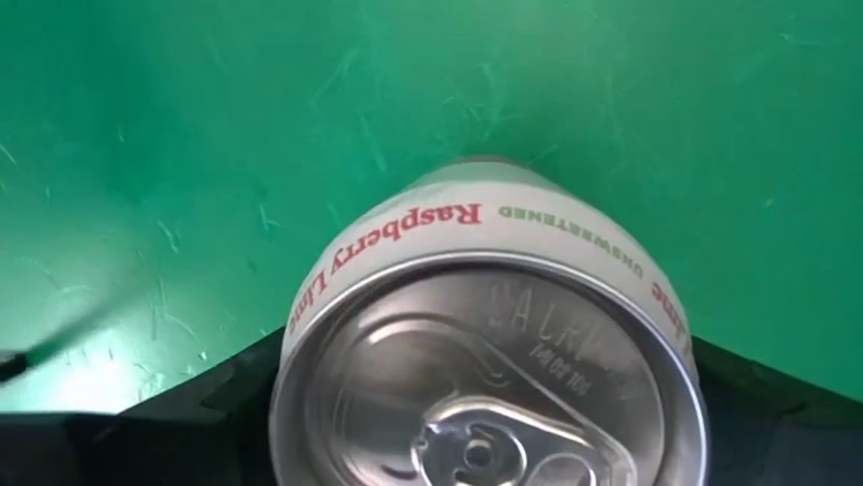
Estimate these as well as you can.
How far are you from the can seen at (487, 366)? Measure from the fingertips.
0.041 meters
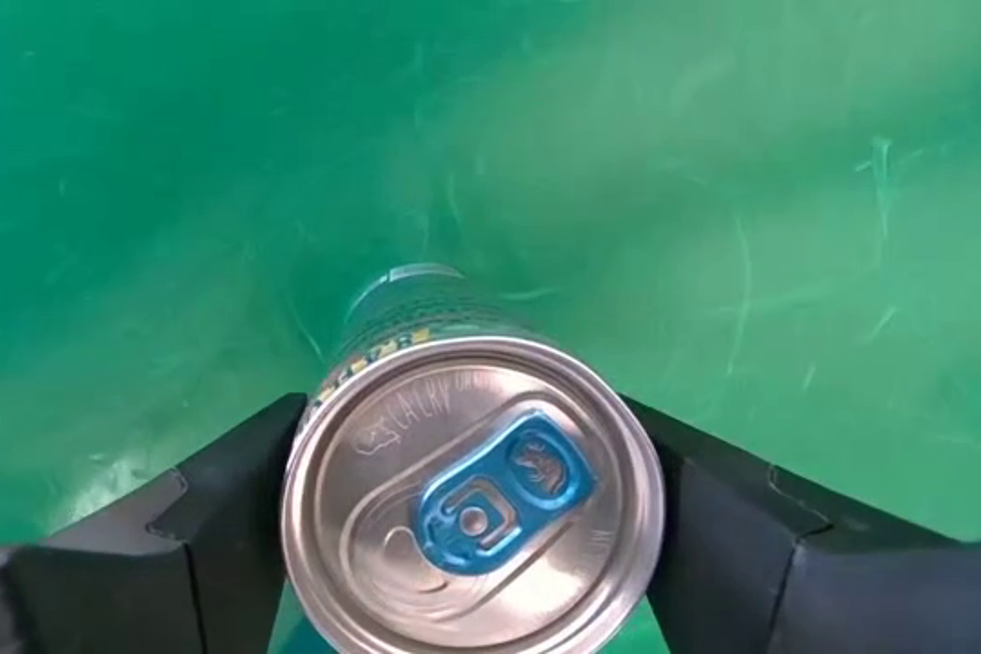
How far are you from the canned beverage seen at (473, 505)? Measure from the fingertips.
0.029 meters
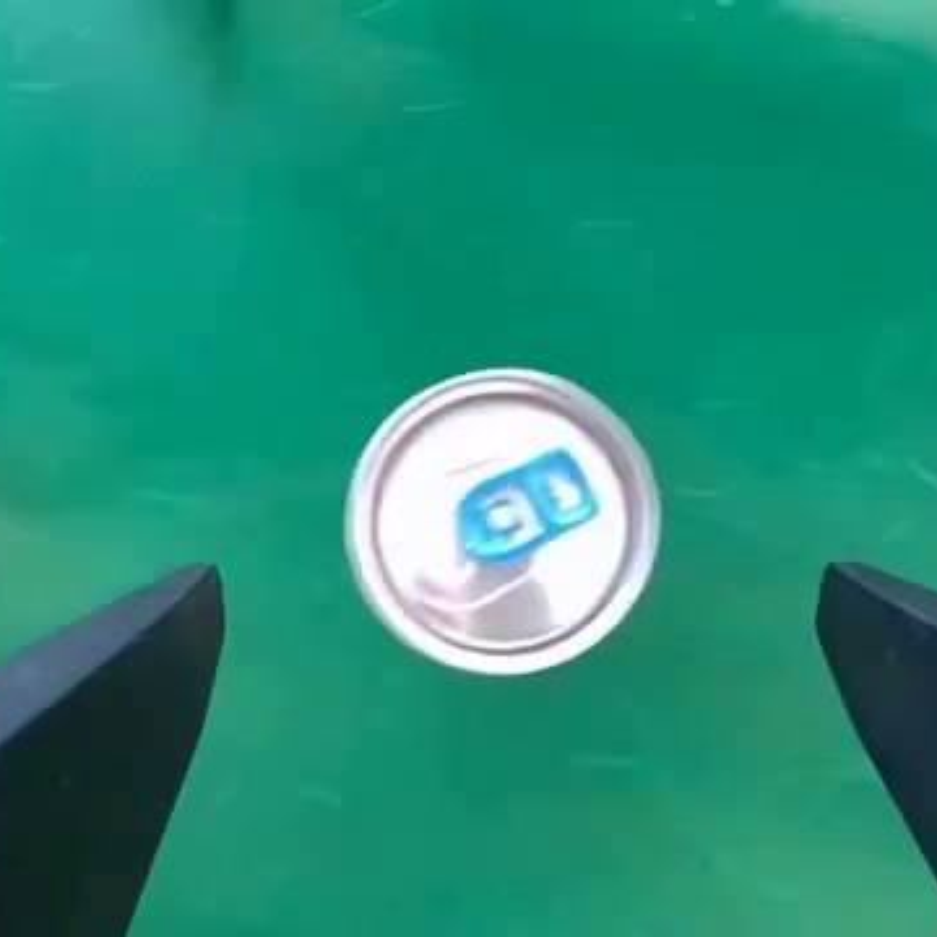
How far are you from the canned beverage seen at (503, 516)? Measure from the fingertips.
0.039 meters
